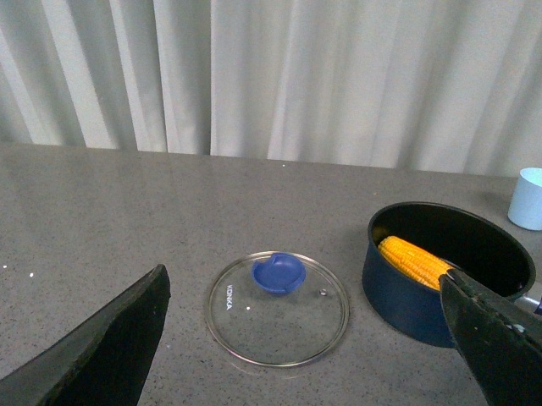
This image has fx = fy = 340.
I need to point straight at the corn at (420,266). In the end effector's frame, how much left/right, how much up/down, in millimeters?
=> Right by 161mm, down by 177mm.
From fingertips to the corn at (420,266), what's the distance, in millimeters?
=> 323mm.
